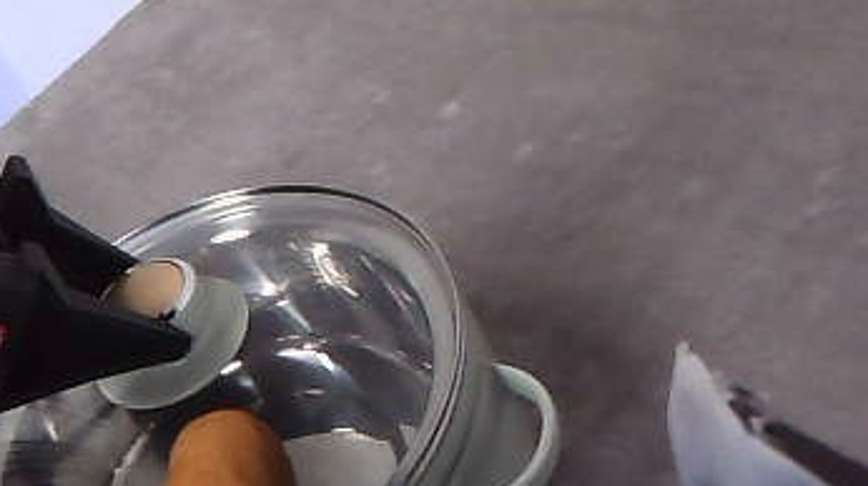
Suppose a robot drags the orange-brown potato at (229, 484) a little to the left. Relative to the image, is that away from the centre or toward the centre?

away from the centre

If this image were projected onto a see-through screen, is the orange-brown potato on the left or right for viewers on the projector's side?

left

